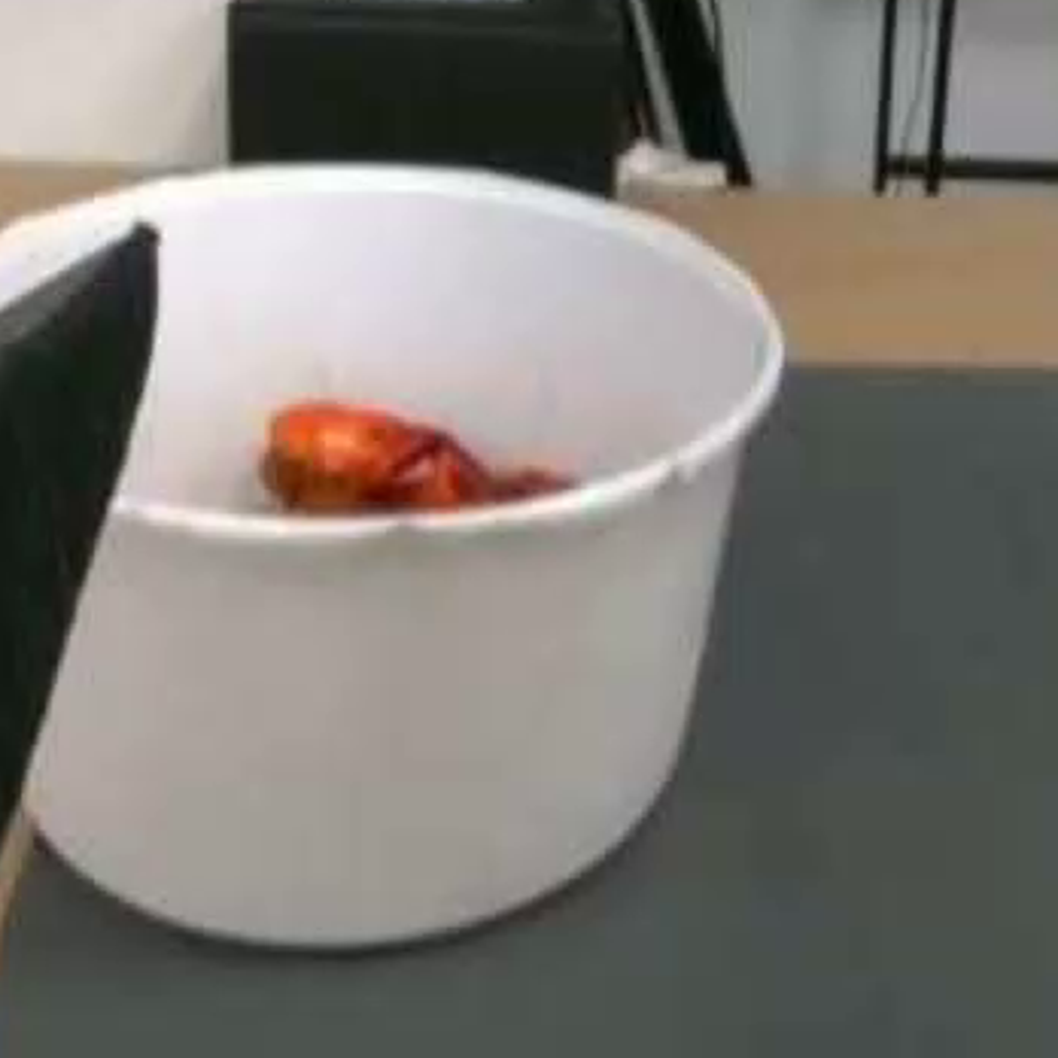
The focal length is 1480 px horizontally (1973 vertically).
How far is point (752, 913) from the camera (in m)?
0.364
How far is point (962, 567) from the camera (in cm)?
51.1
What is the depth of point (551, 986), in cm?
34.0
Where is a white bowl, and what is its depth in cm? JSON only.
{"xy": [326, 725], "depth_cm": 31.5}
